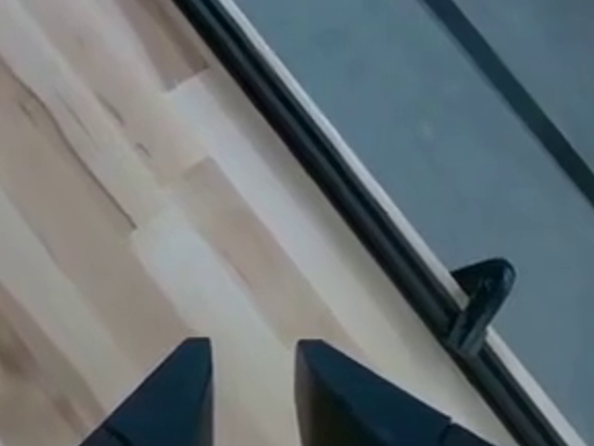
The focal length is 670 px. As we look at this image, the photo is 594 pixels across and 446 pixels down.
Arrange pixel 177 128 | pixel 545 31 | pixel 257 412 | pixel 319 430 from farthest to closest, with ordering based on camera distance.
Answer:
pixel 545 31
pixel 177 128
pixel 257 412
pixel 319 430

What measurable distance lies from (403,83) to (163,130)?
126.7cm

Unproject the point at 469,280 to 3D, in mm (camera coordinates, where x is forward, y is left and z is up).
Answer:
(512, -125, -43)

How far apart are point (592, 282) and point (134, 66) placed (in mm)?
1465

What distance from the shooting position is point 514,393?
48.5 cm

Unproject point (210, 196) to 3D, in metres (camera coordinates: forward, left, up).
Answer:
(0.462, 0.061, 0.018)

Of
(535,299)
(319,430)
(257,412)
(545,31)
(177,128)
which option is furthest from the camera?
(545,31)

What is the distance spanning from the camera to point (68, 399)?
0.39 metres

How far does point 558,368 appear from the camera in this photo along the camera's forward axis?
1.56 m

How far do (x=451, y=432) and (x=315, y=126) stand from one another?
42.9 centimetres

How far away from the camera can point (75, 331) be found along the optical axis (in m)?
0.40

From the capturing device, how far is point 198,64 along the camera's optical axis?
490 mm

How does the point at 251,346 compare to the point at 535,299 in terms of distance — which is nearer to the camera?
the point at 251,346

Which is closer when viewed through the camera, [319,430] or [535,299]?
[319,430]

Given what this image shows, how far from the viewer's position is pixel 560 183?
173.0 cm

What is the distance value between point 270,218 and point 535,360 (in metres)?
1.23

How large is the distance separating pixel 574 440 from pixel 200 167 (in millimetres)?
326

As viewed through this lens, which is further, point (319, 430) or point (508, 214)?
point (508, 214)

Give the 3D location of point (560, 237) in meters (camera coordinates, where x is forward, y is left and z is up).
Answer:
(1.676, -0.613, -0.036)

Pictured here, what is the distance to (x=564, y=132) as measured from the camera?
5.862 feet

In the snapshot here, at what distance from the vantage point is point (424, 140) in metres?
1.62

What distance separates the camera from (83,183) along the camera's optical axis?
0.43m

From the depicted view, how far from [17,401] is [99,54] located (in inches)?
9.55
